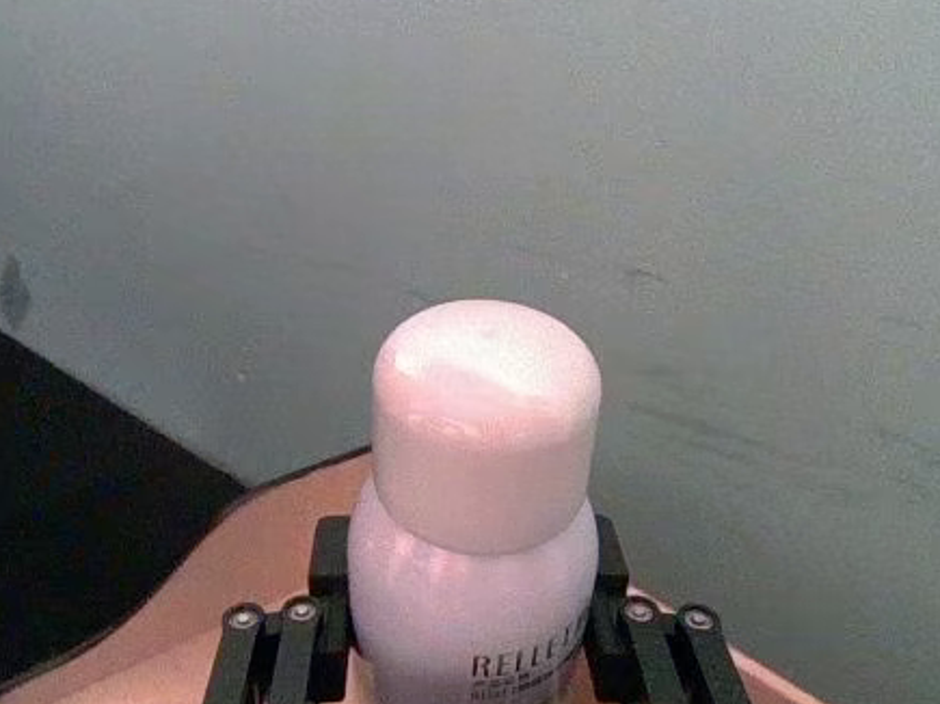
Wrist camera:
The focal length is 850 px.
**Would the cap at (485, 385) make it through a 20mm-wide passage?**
nope

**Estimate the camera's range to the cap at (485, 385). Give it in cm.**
11.5cm

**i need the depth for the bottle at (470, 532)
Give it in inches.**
4.7in

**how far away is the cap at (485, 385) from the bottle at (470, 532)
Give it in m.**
0.022m

